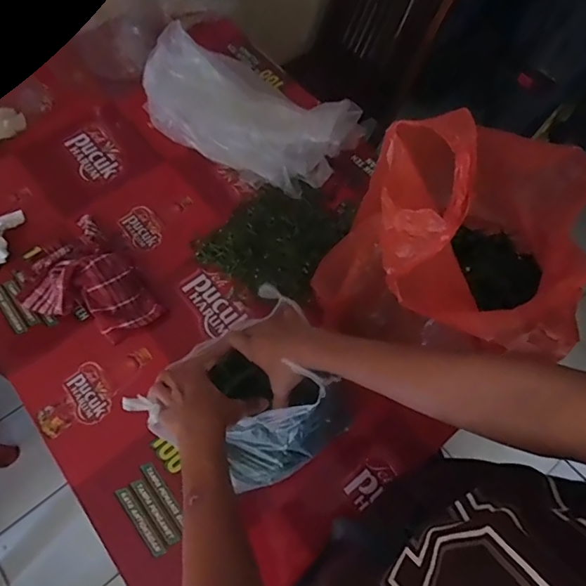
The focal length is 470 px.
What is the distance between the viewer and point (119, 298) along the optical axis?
2.644ft

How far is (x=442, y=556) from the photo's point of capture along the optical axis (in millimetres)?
323

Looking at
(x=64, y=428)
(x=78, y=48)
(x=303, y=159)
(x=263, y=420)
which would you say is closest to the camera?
(x=263, y=420)

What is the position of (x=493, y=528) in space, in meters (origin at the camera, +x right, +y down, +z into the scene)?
(0.129, 0.152, 0.306)

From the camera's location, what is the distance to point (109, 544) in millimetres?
682

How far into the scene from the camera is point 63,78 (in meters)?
1.064

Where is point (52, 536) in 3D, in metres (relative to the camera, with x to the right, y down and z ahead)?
(-0.702, 0.711, 1.385)

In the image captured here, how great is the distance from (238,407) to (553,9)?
4.953 ft

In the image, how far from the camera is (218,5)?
3.862 feet

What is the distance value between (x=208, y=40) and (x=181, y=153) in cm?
40.0

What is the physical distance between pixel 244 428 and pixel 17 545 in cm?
117.2

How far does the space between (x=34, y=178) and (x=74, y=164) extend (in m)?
0.084

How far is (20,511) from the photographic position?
1.406 m

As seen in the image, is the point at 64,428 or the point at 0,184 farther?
the point at 0,184

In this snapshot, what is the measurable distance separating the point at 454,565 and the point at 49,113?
1160 mm

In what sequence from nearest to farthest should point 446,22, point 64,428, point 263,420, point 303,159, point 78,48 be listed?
point 263,420 → point 64,428 → point 303,159 → point 78,48 → point 446,22

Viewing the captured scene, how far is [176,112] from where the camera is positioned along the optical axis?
94.7 cm

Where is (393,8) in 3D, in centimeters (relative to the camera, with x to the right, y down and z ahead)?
(34.0, -96.1, 160.0)

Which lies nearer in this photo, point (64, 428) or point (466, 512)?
point (466, 512)

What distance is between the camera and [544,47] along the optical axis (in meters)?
1.503

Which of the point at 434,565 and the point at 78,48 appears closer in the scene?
the point at 434,565

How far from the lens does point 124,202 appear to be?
945 millimetres

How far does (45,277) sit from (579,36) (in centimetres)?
156.9
